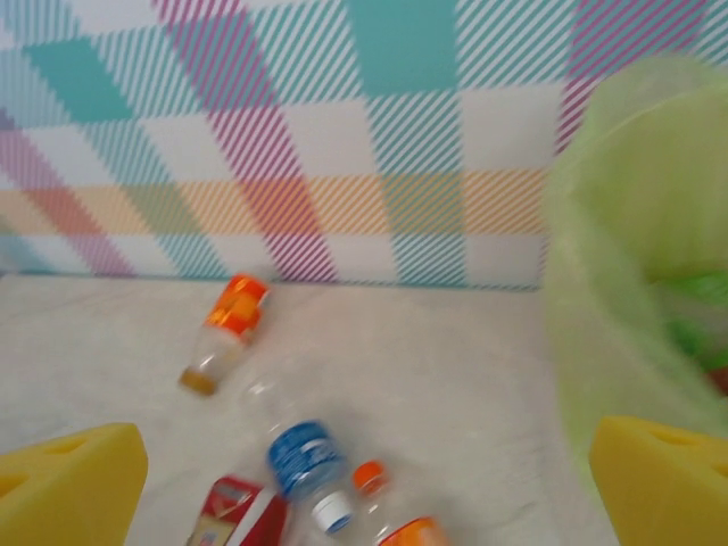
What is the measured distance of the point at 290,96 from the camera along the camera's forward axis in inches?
17.05

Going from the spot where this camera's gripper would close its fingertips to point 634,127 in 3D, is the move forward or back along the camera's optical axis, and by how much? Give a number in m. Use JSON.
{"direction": "forward", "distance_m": 0.152}

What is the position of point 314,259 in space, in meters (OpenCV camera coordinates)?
(-0.060, -0.020, 0.610)

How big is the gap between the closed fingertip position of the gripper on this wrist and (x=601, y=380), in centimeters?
11.5

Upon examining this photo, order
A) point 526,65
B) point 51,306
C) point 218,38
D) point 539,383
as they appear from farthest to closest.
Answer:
point 51,306, point 539,383, point 218,38, point 526,65

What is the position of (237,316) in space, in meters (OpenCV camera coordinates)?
(-0.146, 0.051, 0.537)

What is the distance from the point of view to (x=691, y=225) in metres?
0.30

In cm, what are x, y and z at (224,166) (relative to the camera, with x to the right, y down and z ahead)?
(-15.6, -12.5, 51.8)

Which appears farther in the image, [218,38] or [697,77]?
[218,38]

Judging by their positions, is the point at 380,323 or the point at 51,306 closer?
the point at 380,323

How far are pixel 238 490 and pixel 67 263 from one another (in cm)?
56.9

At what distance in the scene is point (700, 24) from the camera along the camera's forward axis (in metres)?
0.32

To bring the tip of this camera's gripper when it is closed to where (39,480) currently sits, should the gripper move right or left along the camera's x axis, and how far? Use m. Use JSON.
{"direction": "left", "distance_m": 0.050}

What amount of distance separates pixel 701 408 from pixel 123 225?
0.68 metres

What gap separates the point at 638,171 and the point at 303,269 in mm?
443

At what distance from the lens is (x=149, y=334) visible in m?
0.62

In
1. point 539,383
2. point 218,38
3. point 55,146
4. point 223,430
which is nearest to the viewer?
point 218,38

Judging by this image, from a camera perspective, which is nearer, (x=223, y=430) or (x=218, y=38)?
(x=218, y=38)

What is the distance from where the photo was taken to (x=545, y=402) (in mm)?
450

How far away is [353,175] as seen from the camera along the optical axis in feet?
1.61

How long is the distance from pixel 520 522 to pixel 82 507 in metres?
0.40

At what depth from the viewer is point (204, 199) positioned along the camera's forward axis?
566mm

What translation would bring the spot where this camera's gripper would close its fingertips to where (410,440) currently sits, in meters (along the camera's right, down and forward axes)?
(0.050, 0.133, 0.358)

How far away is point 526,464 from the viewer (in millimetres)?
415

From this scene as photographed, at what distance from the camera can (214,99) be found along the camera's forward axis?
453 millimetres

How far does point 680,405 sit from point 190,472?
18.39 inches

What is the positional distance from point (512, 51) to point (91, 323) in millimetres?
649
